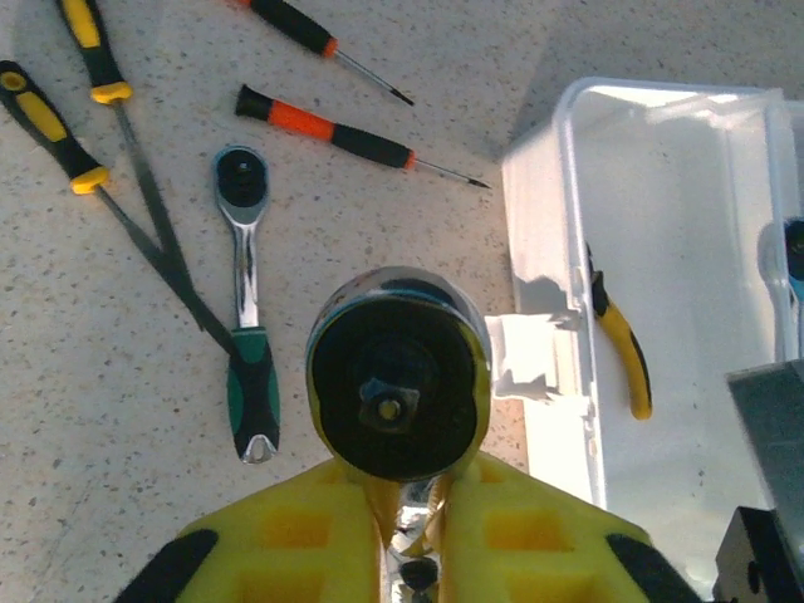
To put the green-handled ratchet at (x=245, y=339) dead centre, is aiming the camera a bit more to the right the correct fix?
No

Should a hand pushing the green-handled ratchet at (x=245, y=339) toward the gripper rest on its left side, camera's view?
Yes

